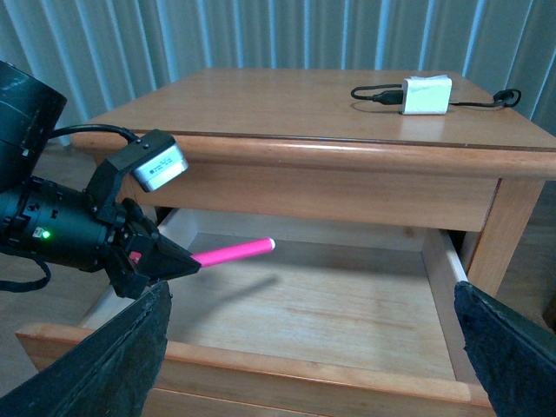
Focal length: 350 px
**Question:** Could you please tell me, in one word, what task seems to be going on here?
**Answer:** Storing

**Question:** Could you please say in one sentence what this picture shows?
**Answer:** A black gripper holds a pink, marker-like stick over an open, empty drawer in a wooden piece of furniture, with a white cube and a black cable on top.

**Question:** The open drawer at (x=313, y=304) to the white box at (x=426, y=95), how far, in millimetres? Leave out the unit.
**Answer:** 265

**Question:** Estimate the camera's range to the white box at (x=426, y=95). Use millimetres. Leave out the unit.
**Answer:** 367

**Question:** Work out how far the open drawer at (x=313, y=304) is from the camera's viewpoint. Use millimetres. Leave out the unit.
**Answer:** 410

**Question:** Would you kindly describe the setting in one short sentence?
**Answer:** It is a wooden piece of furniture standing in front of a blue-grey curtain.

